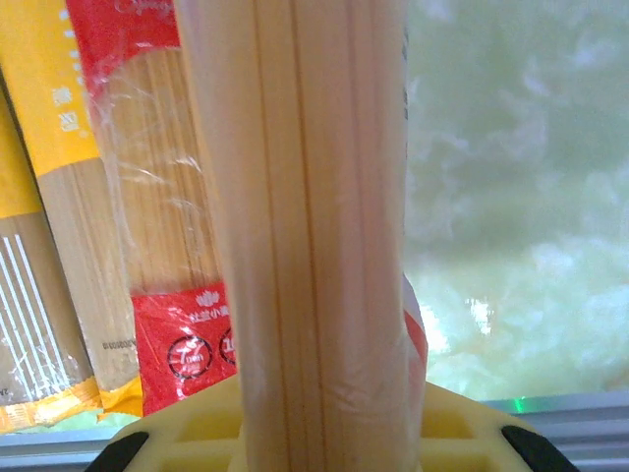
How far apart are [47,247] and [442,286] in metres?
0.230

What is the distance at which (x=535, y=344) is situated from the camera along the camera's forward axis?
209 millimetres

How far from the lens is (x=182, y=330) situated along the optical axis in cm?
18.0

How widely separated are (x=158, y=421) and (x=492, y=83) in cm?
20.6

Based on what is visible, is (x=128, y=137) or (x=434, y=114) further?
(x=434, y=114)

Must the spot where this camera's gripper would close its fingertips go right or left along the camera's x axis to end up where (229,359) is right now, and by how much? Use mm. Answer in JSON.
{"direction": "left", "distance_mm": 44}

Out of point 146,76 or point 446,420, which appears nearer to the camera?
point 446,420

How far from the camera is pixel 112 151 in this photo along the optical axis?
0.176 metres

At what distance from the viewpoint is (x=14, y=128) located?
22.2cm

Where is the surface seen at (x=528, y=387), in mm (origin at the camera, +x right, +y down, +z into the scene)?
(119, 85, 213)

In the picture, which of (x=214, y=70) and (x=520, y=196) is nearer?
(x=214, y=70)

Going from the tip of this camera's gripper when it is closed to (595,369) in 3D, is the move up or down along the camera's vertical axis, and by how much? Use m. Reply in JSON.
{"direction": "down", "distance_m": 0.036}

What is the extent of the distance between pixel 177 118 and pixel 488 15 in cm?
16.1

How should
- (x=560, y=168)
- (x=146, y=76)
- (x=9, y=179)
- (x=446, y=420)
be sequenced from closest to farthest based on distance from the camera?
(x=446, y=420), (x=146, y=76), (x=560, y=168), (x=9, y=179)

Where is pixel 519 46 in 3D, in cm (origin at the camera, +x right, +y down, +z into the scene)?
(10.1, -9.5, 19.0)

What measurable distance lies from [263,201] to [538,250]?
0.200 meters

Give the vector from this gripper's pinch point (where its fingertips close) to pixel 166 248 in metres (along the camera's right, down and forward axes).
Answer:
(-0.072, -0.031, 0.084)

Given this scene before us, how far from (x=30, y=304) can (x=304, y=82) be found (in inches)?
9.77

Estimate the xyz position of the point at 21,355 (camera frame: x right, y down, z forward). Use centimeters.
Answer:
(-17.4, 7.0, 22.2)

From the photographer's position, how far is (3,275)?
216mm

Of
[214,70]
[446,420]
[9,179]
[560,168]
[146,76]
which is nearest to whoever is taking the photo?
[214,70]

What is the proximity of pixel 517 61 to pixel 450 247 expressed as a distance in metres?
0.100

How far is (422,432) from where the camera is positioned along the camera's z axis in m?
0.062

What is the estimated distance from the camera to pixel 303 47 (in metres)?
0.042

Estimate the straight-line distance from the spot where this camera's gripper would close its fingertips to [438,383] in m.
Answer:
0.151

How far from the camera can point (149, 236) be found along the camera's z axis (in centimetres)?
17.7

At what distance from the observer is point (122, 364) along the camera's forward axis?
0.700ft
